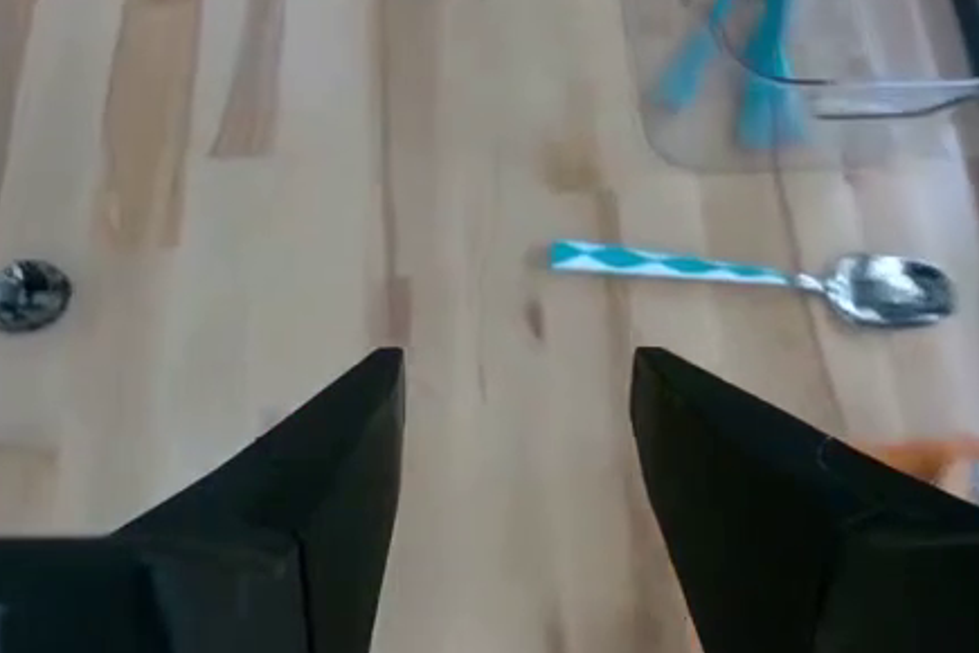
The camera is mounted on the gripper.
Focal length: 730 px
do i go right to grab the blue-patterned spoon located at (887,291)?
yes
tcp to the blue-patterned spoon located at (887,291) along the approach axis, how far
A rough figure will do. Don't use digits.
twenty-three centimetres
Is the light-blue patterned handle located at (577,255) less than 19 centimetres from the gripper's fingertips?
no
